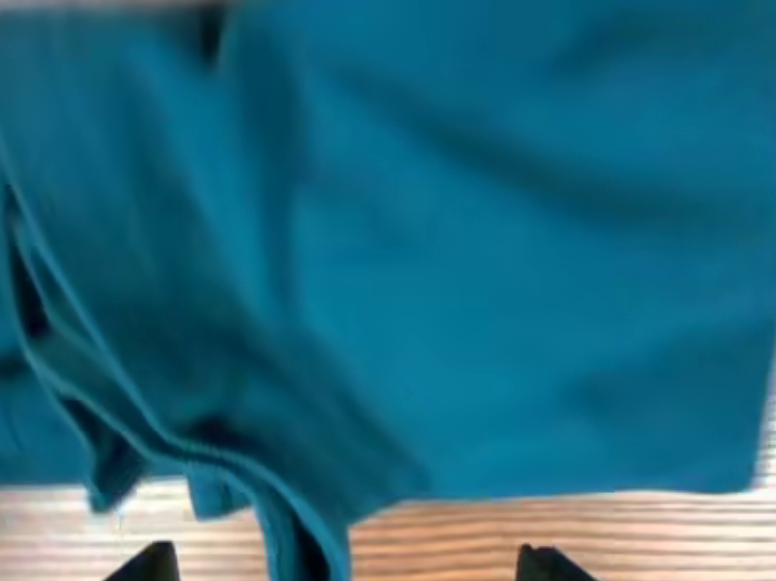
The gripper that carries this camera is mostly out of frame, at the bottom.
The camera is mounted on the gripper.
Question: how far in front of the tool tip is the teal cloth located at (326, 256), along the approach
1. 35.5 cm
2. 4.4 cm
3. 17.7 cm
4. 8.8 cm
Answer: 4

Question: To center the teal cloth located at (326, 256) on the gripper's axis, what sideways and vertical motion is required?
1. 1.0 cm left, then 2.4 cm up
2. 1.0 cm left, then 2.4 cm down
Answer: 1

